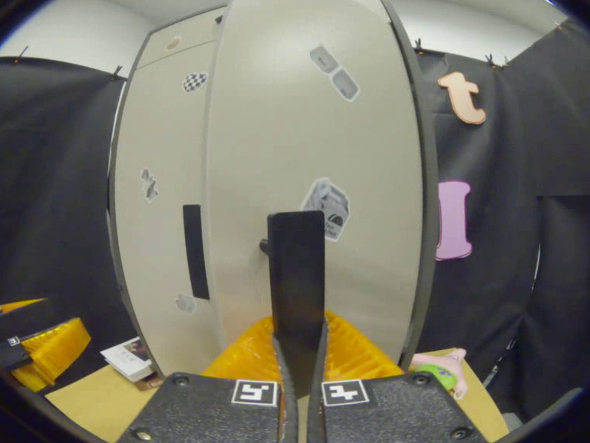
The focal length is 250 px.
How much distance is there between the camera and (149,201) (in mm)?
141

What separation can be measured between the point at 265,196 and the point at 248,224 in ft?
0.070

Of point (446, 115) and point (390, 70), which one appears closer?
point (390, 70)

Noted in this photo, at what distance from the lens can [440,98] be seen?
249mm

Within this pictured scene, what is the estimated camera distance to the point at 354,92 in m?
0.130

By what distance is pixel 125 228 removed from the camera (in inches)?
5.61

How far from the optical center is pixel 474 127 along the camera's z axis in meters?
0.236

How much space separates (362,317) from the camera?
0.142 m

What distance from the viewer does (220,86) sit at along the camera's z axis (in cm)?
13.9

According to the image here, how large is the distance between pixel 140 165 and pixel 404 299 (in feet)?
0.673

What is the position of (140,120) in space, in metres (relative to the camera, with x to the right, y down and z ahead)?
(-0.115, -0.084, 0.141)

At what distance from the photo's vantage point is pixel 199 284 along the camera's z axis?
142mm

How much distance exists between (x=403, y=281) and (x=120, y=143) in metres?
0.226

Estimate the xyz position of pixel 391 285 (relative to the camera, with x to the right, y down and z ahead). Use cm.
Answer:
(6.0, 4.6, 14.0)

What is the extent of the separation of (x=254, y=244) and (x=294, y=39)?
16.8 centimetres

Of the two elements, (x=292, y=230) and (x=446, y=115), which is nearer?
(x=292, y=230)

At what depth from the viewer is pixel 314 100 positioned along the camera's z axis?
13.5 centimetres

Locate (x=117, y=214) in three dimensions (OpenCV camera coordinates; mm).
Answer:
(-127, -5, 142)

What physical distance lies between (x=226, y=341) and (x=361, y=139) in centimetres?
16.8

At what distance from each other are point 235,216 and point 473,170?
29.2 cm
